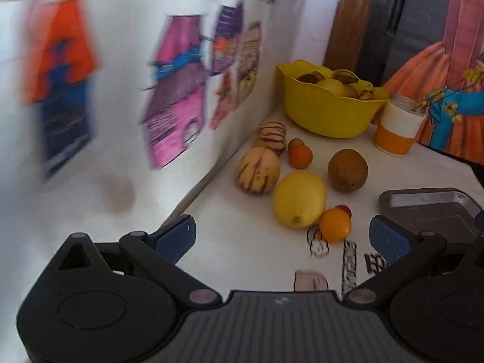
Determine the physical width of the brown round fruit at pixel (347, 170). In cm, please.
5.5 centimetres
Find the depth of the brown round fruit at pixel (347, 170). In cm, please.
33.6 centimetres
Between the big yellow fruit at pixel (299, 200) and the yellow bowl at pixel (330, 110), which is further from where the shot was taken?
the yellow bowl
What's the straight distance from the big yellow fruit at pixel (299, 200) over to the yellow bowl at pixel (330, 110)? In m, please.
0.215 metres
